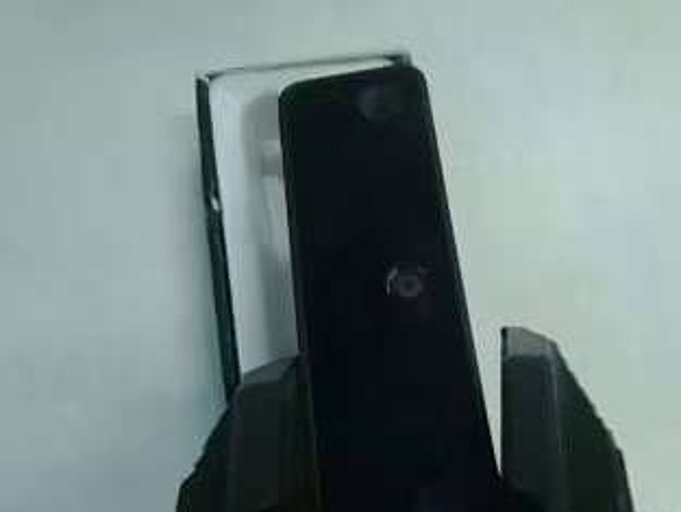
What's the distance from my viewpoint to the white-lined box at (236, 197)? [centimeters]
About 15.0 centimeters.
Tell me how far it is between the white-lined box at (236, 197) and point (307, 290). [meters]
About 0.044 meters.
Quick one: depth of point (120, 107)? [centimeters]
About 18.5 centimeters.
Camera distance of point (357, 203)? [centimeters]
About 11.9 centimeters.
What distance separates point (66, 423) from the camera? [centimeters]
About 15.3 centimeters.
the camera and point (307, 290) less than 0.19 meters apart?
Yes.
